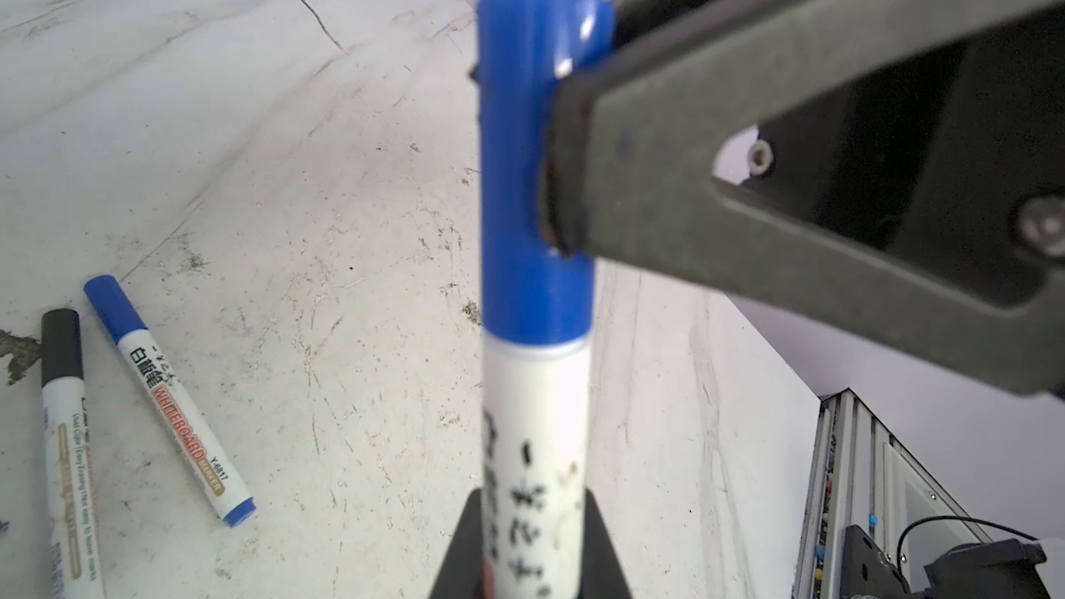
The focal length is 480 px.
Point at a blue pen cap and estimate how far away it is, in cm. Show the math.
Pixel: (103, 292)
Opposite edges: (96, 277), (129, 333)
Size in the image = √((129 − 96)² + (333 − 277)²) = 65 px
Actual size ≈ 3.3 cm
Depth = focal length × actual size / size in the image = 480 × 3.3 / 65 = 24.4 cm
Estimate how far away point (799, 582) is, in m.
0.415
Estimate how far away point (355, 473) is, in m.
0.268
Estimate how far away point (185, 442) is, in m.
0.226
